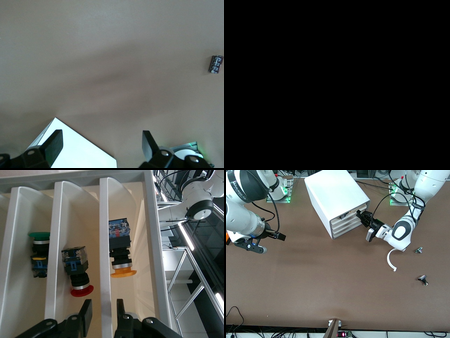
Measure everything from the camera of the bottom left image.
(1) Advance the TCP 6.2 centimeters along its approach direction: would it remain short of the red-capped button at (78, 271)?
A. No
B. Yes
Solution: A. No
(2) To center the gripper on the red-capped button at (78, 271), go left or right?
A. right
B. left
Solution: B. left
